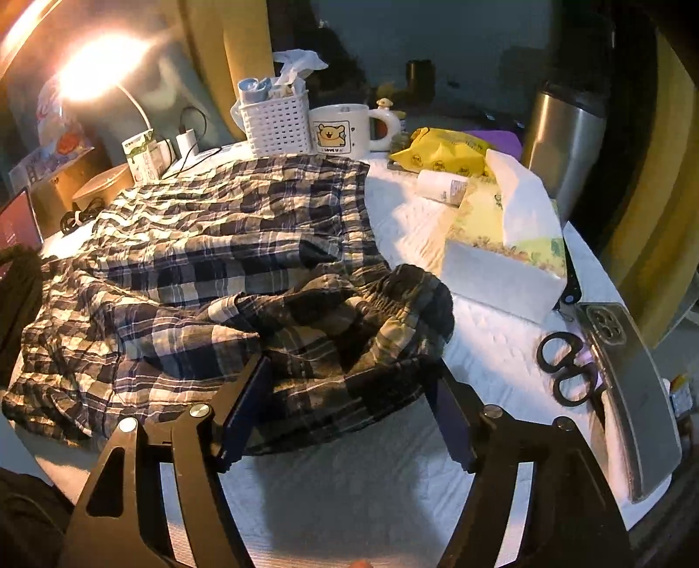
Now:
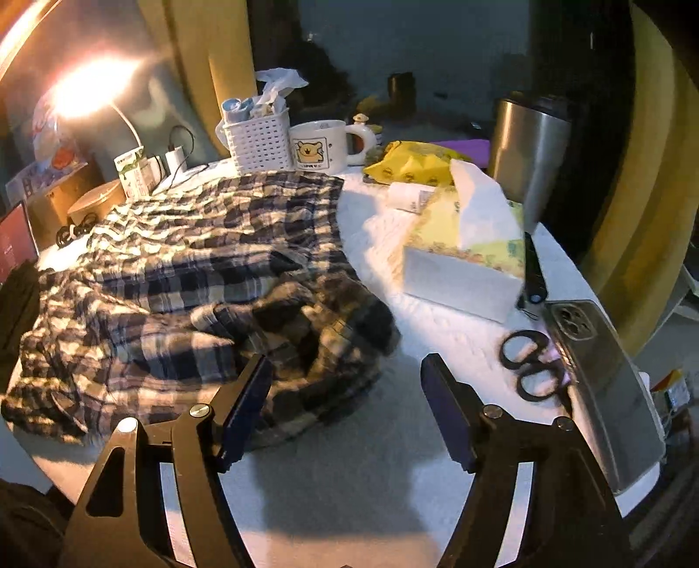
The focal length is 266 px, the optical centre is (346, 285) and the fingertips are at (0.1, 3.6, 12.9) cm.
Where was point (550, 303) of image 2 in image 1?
[584, 305]
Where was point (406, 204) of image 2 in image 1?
[436, 193]
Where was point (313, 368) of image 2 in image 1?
[359, 363]
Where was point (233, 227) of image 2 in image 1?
[251, 212]
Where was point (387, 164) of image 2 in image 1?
[416, 151]
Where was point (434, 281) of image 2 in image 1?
[474, 277]
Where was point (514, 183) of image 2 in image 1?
[550, 177]
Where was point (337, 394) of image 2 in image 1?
[386, 388]
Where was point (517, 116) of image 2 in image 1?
[555, 110]
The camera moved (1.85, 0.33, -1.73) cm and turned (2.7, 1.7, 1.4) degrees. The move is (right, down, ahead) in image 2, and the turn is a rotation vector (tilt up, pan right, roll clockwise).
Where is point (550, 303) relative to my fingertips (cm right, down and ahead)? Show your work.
Match in image 1: (584, 305)
Lens distortion: too large to triangulate
Depth ~ 16.9 cm
Right of the camera ~ 16.4 cm
Down from the camera ~ 1.5 cm
From the fingertips = (right, down, depth) - fingertips = (16.4, 1.5, 16.9) - (0.1, 3.6, 12.9) = (16.3, -2.1, 4.0) cm
If I closed now, would that point be between the fingertips? no
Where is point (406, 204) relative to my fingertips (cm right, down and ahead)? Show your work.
Match in image 1: (436, 193)
Lens distortion: too large to triangulate
Depth ~ 29.1 cm
Right of the camera ~ 6.8 cm
Down from the camera ~ -9.3 cm
From the fingertips = (right, down, depth) - fingertips = (6.8, -9.3, 29.1) - (0.1, 3.6, 12.9) = (6.7, -12.9, 16.2) cm
If I closed now, would that point be between the fingertips? no
